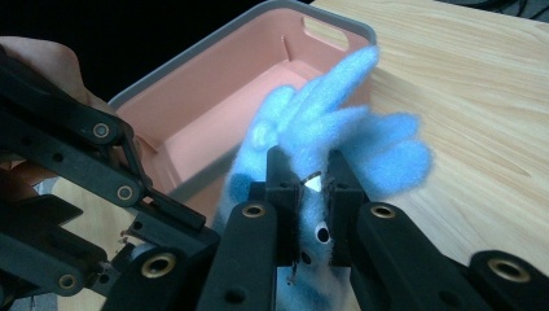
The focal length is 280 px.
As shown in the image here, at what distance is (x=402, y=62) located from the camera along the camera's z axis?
34.3 centimetres

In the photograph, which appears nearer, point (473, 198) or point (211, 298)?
point (211, 298)

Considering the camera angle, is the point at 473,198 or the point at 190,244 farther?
the point at 473,198

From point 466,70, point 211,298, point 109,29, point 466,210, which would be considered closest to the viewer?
point 211,298

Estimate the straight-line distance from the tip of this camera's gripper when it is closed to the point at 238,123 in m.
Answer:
0.259

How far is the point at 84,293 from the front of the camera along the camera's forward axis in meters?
0.284

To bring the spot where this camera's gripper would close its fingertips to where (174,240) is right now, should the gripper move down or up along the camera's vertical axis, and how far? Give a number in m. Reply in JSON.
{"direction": "down", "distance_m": 0.024}

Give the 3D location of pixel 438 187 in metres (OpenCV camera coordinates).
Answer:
(0.141, 0.028, 0.241)

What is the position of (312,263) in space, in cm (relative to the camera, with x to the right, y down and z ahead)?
(1.1, 3.1, 8.0)

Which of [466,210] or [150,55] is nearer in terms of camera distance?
[466,210]

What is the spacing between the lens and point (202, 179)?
21.6cm

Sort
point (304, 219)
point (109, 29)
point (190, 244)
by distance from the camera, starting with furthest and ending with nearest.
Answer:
point (109, 29) > point (190, 244) > point (304, 219)

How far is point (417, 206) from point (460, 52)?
0.209 m

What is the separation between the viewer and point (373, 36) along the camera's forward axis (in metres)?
0.249

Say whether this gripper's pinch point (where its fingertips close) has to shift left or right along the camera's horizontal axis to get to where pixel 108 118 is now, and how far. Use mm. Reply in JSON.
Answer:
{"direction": "left", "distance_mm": 63}

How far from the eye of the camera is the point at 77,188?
1.259 ft

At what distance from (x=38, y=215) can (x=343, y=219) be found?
12.0 cm

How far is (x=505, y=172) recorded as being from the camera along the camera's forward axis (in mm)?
230

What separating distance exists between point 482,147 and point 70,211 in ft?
1.006

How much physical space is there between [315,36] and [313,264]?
1.034ft

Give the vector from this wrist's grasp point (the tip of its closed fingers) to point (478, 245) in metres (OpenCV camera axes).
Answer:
(0.142, 0.060, 0.094)

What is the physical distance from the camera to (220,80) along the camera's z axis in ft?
1.254

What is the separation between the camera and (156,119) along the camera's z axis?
0.363 meters

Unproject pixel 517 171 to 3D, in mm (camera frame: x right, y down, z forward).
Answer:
(199, 14, 229)

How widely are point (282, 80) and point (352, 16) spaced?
16.3cm

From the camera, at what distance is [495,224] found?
0.691 feet

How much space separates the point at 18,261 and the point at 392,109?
0.313 m
